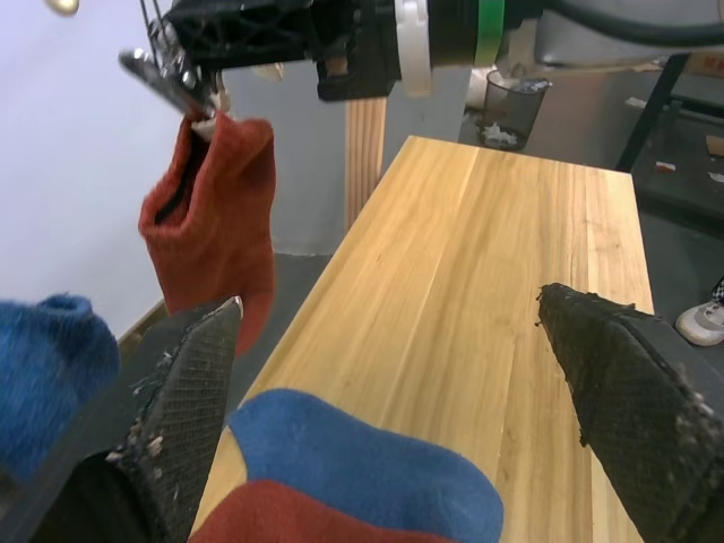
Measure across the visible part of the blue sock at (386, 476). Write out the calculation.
Physical span ≈ 18.0 cm
Opposite edges: (231, 420), (503, 518)
Apparent span = √((503 - 231)² + (518 - 420)²) = 289 px
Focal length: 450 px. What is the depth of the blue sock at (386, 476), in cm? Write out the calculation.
Distance from the camera = focal length × physical span / apparent span = 450 × 18.0 / 289 = 28.0 cm
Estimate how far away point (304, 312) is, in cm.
37.7
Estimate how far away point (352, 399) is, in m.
0.321
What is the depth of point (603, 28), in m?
0.155
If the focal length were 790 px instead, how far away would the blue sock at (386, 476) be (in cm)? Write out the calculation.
Distance from the camera = focal length × physical span / apparent span = 790 × 18.0 / 289 = 49.2 cm
